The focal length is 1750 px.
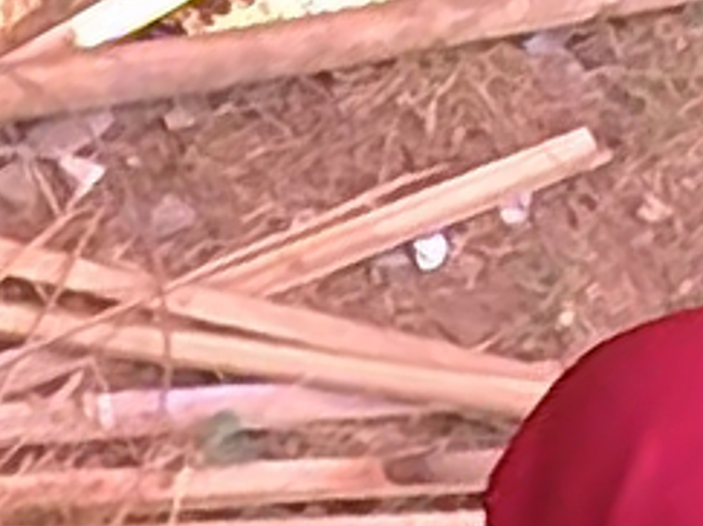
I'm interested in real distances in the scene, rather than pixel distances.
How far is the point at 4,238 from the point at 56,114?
0.339ft

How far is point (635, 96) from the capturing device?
3.911 ft

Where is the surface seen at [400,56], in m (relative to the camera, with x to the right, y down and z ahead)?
(0.034, -0.142, 1.198)

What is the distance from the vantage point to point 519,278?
106.9 cm

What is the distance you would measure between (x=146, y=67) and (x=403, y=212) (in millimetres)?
196

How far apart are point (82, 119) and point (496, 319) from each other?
0.984 ft

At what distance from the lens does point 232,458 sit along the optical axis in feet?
3.156

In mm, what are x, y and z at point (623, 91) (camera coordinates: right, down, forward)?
(185, -118, 1196)

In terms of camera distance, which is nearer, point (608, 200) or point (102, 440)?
point (102, 440)

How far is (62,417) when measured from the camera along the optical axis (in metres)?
0.981

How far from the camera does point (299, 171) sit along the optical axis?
1141 millimetres

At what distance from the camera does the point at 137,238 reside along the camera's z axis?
3.558 feet

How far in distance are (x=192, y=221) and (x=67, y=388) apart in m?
0.159

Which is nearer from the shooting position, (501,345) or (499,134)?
(501,345)

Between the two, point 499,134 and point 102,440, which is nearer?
point 102,440

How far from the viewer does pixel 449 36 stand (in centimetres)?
120.3

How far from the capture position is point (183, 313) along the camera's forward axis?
3.393ft

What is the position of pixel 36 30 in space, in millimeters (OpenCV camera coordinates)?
(-223, -165, 1222)

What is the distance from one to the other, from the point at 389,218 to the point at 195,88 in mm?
166

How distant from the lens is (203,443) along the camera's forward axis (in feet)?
3.181

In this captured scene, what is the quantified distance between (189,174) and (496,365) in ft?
0.873
